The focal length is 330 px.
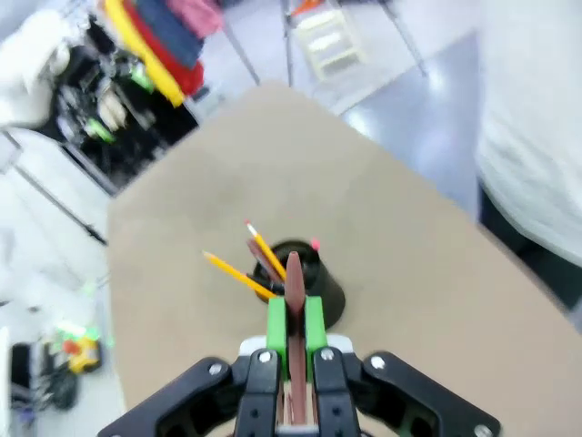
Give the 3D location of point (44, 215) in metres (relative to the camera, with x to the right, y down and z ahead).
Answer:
(-1.239, -0.058, 1.332)

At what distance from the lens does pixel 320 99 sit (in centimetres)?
236.6

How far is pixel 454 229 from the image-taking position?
407mm

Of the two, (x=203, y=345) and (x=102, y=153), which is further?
(x=102, y=153)

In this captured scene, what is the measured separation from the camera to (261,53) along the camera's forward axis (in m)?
3.316

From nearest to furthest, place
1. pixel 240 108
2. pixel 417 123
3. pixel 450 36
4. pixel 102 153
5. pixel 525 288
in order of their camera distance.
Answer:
pixel 525 288, pixel 240 108, pixel 417 123, pixel 450 36, pixel 102 153

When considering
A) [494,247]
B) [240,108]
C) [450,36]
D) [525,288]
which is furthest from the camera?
[450,36]

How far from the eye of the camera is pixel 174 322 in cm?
51.2

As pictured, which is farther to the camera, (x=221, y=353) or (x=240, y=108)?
(x=240, y=108)

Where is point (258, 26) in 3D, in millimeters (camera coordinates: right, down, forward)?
(-447, -2742, 3955)

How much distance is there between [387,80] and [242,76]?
5.231 feet

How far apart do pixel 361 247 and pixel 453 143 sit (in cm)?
155.2

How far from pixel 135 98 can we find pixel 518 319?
189.0cm

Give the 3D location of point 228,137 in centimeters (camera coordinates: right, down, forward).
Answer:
(-15.0, -21.6, 76.5)

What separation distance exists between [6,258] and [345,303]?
0.803 meters

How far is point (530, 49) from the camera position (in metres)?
0.270

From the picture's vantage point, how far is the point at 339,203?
51.2 cm

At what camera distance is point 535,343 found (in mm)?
284

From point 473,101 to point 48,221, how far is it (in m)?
2.535

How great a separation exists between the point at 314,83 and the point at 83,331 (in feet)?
7.920

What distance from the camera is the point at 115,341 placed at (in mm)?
542

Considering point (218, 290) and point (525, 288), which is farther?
point (218, 290)

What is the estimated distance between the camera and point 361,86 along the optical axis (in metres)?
2.260
